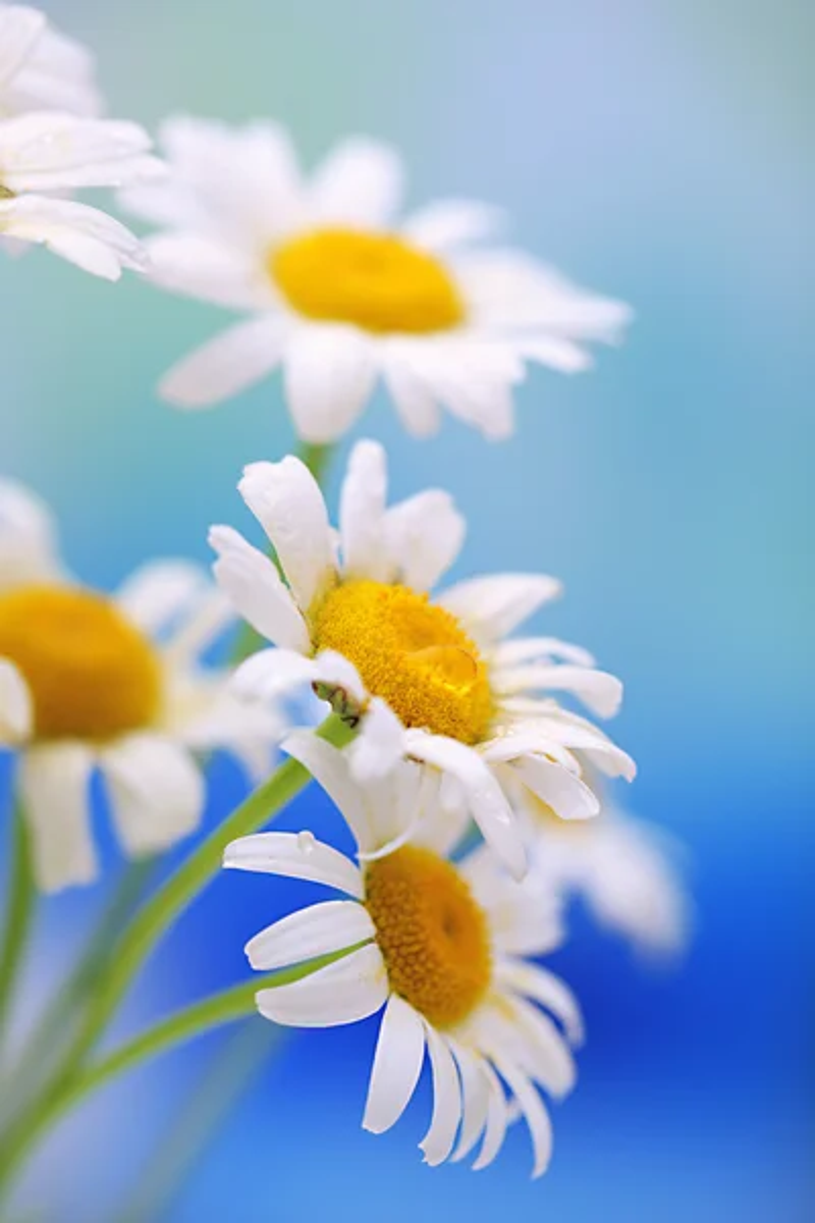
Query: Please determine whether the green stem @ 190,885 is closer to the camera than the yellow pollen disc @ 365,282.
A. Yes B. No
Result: A
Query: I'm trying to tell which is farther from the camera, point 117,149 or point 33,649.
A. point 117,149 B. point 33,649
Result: B
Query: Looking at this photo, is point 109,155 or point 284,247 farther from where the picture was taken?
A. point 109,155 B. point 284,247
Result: B
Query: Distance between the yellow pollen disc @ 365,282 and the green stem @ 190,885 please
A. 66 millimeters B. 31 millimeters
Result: A
